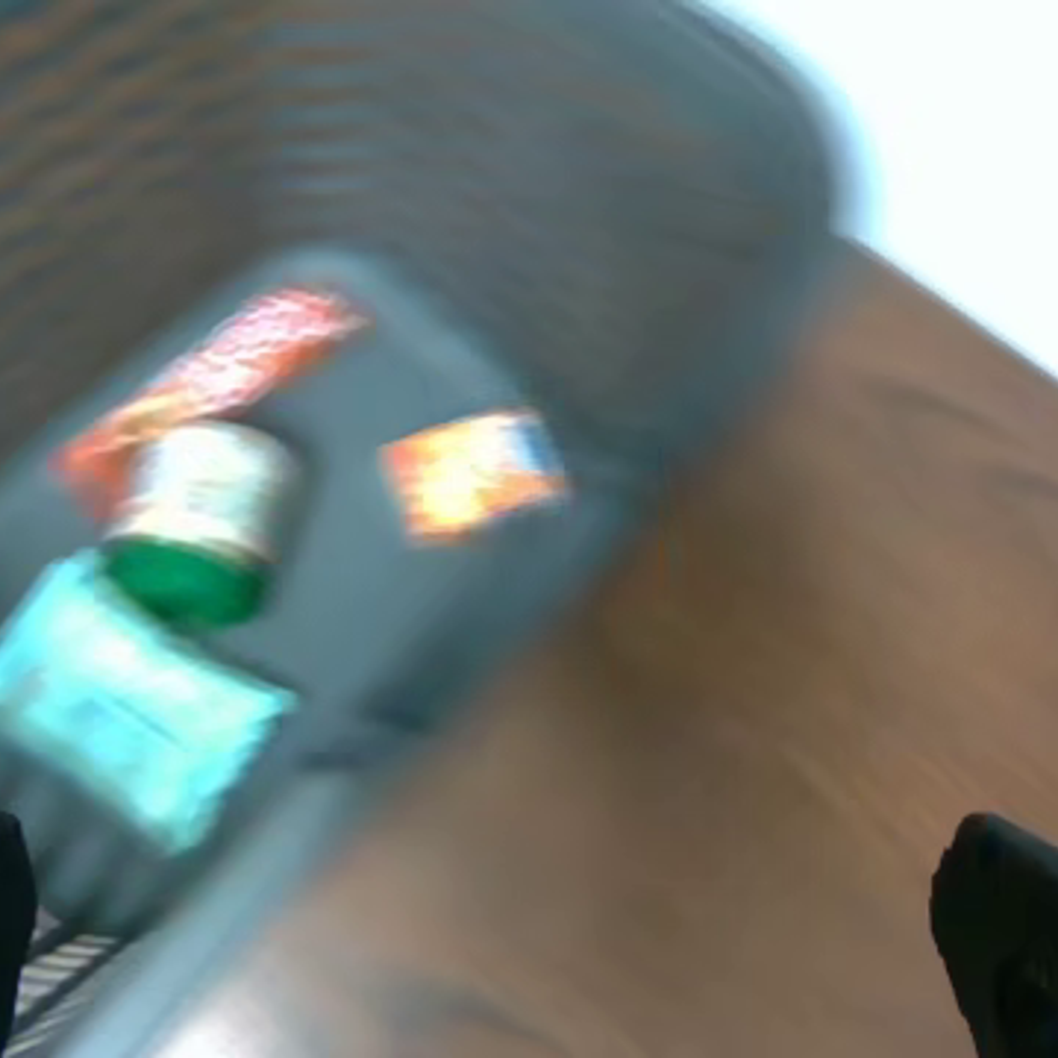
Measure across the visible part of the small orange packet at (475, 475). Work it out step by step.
True span ~ 5.9 cm
Opposite edges: (456, 420), (493, 525)
Span in the image = sqrt((493 - 456)**2 + (525 - 420)**2) = 111 px
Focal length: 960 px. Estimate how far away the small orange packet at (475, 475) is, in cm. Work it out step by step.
Depth = focal length * true span / span in the image = 960 * 5.9 / 111 = 51.0 cm
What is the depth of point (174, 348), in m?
0.52
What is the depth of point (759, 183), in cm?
33.7
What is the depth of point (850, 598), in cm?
56.1
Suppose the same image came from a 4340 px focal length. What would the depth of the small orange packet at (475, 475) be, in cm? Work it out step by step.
Depth = focal length * true span / span in the image = 4340 * 5.9 / 111 = 230.7 cm
